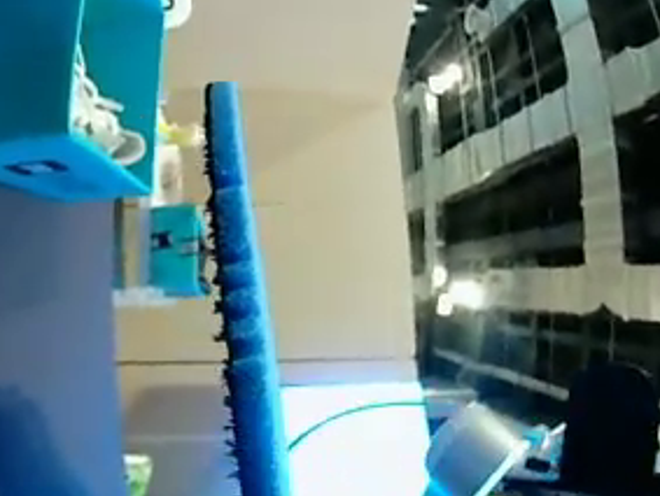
| measured depth of the spot at pixel x=257, y=29 | 2.41 m. |
| the spot at pixel x=600, y=327 depth | 4.14 m. |
| closest between the spot at pixel x=623, y=133 and the spot at pixel x=330, y=369 | The spot at pixel x=330, y=369. |
| lens-to-spot at pixel x=85, y=364 distance | 0.72 m. |
| the spot at pixel x=530, y=331 depth value | 5.06 m. |
